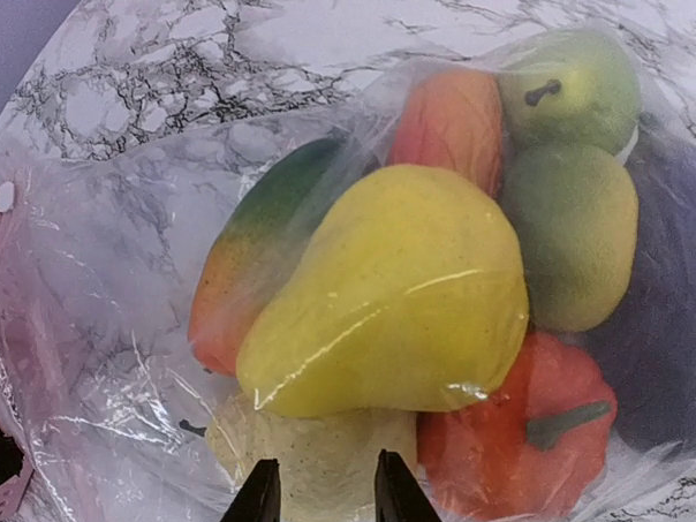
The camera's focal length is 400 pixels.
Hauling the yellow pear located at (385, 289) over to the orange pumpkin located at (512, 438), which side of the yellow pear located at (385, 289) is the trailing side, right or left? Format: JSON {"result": "left"}
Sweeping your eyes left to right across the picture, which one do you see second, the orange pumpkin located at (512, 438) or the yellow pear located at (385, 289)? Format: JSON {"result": "the orange pumpkin"}
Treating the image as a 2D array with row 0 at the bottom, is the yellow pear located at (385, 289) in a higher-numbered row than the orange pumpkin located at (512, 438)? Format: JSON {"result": "yes"}
